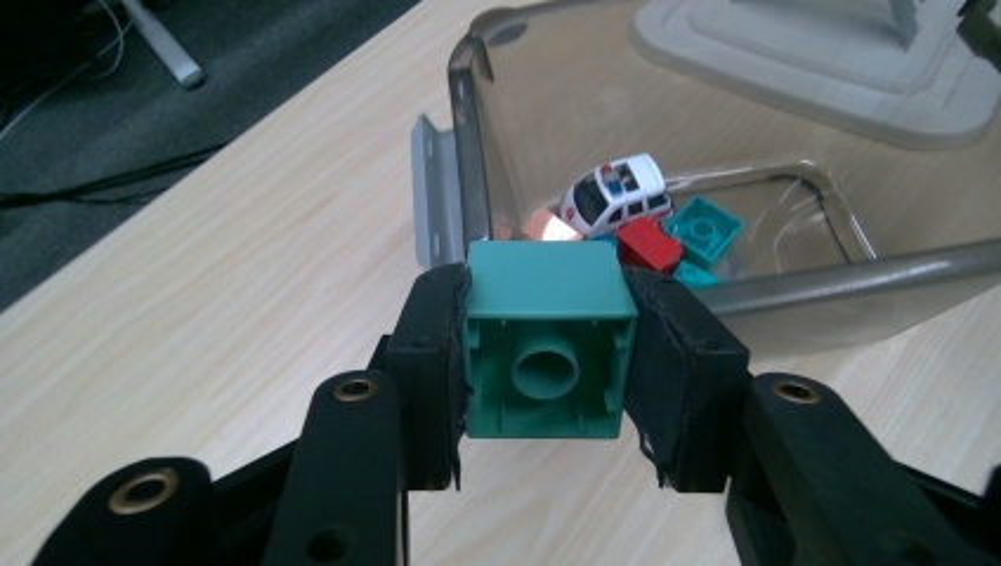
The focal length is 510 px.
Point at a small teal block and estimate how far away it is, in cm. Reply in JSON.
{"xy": [707, 229], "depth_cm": 29.1}
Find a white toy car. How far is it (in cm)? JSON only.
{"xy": [619, 194], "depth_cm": 28.5}
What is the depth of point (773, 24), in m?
0.38
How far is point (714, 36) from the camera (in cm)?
38.0
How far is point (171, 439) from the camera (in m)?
0.30
